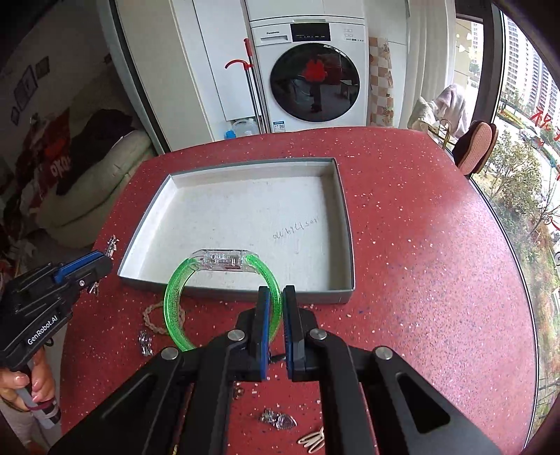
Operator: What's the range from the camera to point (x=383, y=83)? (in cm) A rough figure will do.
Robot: 90 cm
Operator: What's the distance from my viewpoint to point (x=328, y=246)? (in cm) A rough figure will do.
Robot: 25 cm
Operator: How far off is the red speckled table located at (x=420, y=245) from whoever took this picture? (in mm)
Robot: 234 mm
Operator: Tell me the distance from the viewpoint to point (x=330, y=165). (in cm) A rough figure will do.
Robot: 31 cm
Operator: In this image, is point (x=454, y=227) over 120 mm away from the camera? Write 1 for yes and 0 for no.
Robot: 1
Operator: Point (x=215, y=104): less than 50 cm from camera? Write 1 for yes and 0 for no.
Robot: 0
